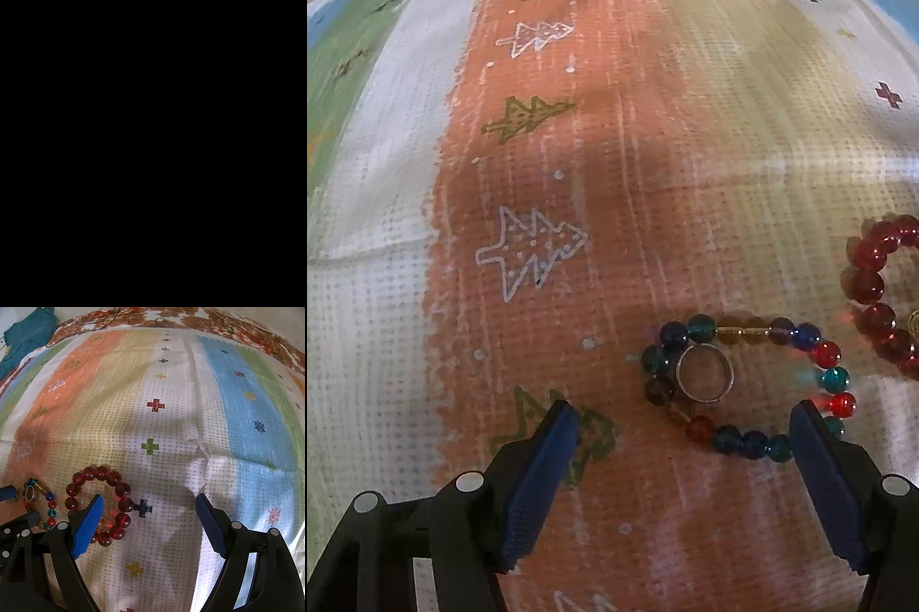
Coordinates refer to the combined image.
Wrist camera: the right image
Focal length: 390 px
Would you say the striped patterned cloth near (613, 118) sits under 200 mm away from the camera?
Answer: yes
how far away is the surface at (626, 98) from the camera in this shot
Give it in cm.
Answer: 15.4
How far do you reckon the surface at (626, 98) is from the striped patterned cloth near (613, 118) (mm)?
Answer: 15
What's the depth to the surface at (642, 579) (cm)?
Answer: 9.9
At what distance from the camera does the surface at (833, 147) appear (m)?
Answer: 0.139
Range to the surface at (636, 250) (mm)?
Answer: 134
